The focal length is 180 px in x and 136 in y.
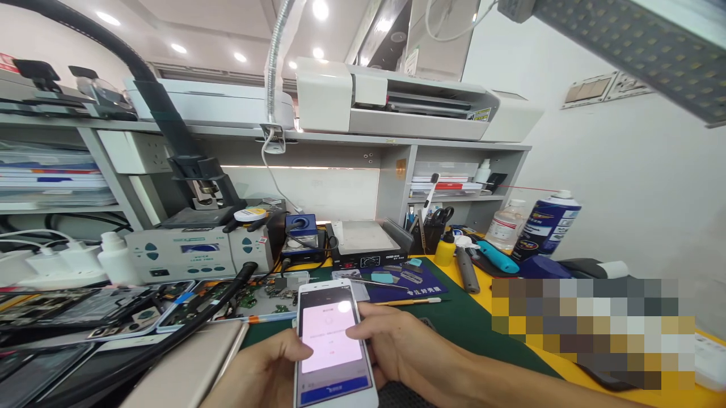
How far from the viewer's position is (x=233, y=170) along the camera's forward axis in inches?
19.23

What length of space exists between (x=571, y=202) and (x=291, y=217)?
0.583m

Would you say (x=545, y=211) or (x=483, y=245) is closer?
(x=545, y=211)

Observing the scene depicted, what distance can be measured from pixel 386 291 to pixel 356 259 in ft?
0.295

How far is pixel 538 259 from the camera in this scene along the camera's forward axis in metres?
0.356

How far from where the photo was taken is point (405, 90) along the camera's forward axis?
466 millimetres

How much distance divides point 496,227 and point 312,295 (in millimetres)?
500

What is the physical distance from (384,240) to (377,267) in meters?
0.078

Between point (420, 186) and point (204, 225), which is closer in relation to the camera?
point (204, 225)

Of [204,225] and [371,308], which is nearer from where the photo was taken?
[371,308]

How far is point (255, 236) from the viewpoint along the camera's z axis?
30.9 cm

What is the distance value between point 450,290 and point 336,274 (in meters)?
0.210

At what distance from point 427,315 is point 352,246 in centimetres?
19.1

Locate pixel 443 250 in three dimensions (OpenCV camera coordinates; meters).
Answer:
(0.180, 0.135, 0.394)

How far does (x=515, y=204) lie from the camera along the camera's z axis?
457 millimetres

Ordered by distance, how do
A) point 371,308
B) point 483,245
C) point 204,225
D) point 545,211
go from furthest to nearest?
point 483,245, point 545,211, point 204,225, point 371,308

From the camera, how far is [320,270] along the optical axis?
1.235 feet

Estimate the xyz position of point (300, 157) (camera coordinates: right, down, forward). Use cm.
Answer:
(-17.2, -17.7, 52.3)

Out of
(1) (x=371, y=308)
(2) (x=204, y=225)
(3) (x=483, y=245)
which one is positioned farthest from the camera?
(3) (x=483, y=245)

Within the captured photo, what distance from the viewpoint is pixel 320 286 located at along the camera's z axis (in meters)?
0.238

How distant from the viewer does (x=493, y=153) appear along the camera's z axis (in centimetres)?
51.9

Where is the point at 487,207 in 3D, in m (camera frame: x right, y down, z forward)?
(0.401, 0.016, 0.574)

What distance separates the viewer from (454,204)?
617 mm
